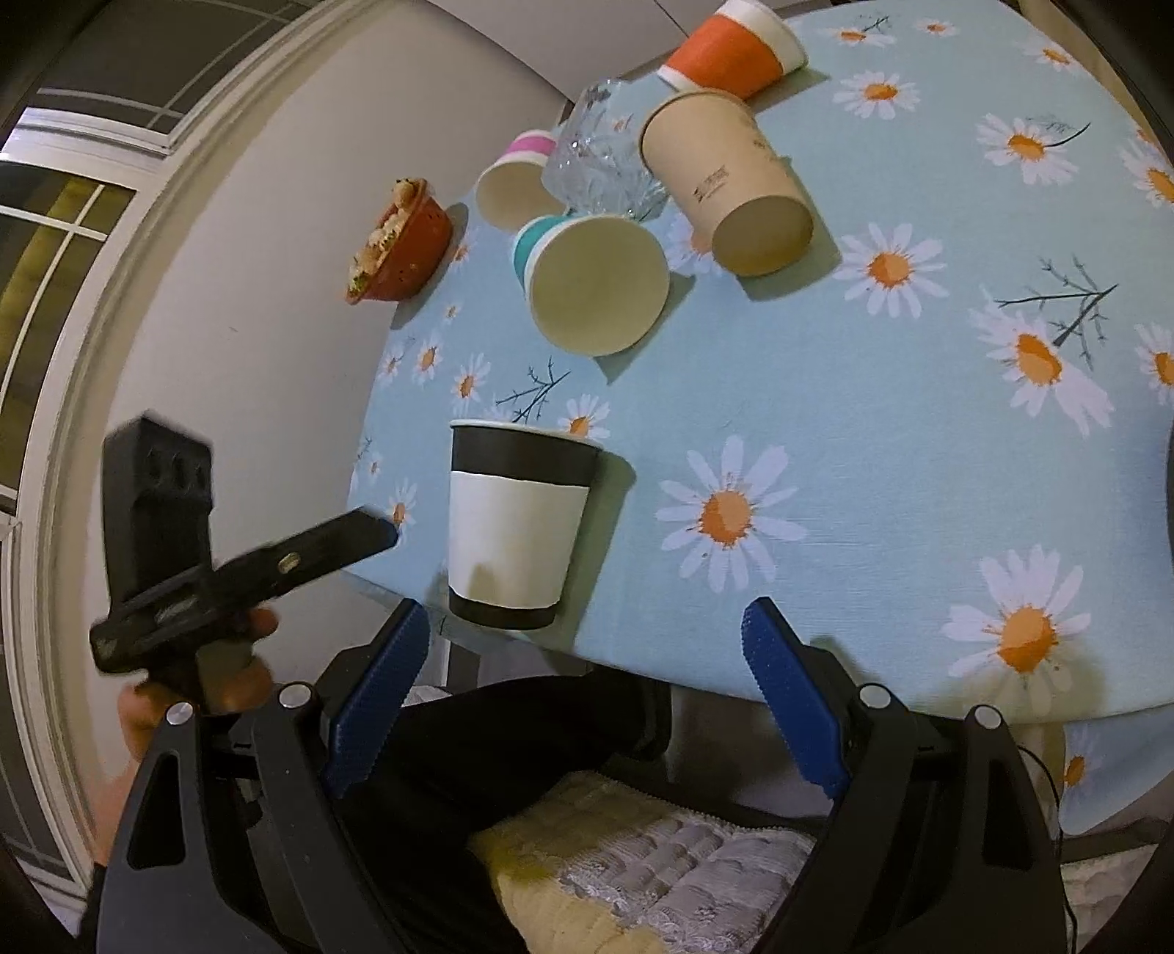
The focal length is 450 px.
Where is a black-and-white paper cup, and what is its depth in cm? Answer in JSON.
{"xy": [519, 485], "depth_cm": 19.2}
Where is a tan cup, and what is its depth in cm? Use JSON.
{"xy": [703, 144], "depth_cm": 15.2}
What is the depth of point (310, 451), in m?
0.694
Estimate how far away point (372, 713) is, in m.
0.077
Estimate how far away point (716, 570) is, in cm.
17.7
